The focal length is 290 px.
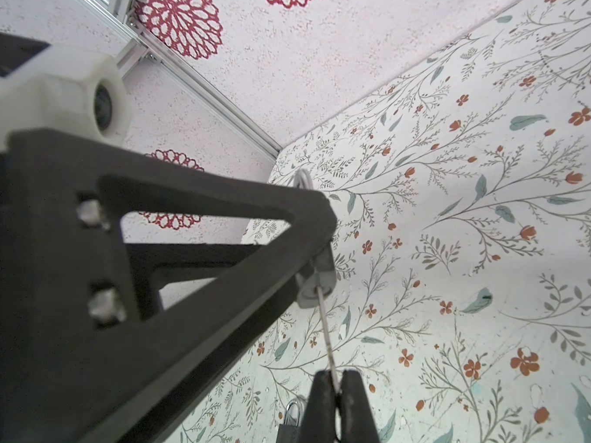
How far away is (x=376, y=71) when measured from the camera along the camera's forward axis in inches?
22.19

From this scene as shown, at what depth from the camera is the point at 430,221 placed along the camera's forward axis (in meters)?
0.29

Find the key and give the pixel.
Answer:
[325, 324]

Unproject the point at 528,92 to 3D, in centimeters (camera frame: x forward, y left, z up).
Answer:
(27.2, -24.3, 12.7)

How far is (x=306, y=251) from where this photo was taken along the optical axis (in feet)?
0.29

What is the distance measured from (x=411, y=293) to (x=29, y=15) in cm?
79.1

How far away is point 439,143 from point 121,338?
36.9 cm

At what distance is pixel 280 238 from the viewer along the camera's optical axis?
0.09 m

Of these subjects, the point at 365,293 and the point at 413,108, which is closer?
the point at 365,293

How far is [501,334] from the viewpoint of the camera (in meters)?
0.20

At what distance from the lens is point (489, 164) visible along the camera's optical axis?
27.0 centimetres

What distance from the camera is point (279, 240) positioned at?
8.8cm

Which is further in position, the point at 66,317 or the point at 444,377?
the point at 444,377

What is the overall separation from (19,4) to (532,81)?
832 mm

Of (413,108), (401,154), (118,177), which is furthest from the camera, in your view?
(413,108)

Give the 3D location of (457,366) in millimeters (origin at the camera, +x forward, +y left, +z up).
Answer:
(209, -125, -105)

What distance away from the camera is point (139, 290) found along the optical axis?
11.5 centimetres

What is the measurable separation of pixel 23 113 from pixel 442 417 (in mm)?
275
